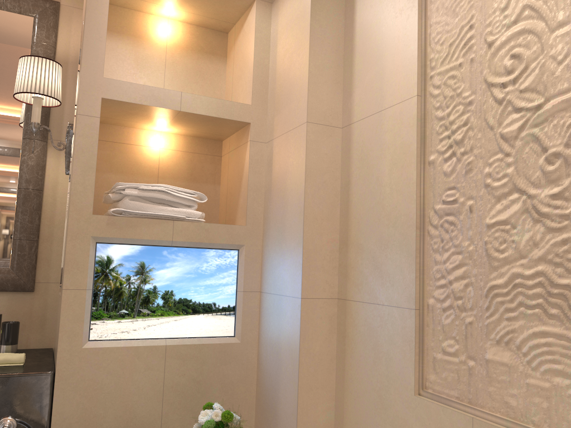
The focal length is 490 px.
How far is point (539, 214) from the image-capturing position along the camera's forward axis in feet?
3.68

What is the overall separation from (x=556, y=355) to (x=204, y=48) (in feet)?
6.71

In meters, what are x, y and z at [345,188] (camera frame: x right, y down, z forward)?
(0.22, -0.10, 1.82)

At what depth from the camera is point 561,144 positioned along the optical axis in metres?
1.08

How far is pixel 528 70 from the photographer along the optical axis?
1180 millimetres

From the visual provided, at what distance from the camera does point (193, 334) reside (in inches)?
77.3

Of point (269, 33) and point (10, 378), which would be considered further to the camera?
point (269, 33)

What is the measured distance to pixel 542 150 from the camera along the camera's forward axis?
1129mm

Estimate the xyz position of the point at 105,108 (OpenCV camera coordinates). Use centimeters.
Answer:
(-73, -43, 200)

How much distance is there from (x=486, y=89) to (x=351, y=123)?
0.60 meters

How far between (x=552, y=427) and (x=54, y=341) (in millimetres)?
1846

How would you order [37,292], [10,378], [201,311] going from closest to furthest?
[10,378], [201,311], [37,292]

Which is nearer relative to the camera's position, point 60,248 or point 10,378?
point 10,378

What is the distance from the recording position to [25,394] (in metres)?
1.67

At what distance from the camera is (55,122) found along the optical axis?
2.24m

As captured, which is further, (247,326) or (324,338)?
(247,326)

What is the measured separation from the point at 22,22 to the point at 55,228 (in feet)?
3.05

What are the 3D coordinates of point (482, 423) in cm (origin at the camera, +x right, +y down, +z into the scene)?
(47, 50, 118)

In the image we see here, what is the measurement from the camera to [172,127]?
2237 mm

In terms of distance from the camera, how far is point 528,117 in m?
1.16

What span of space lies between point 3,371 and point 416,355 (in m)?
1.37

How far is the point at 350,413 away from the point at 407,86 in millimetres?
1097

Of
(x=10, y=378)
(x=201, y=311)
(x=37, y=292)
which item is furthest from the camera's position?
(x=37, y=292)
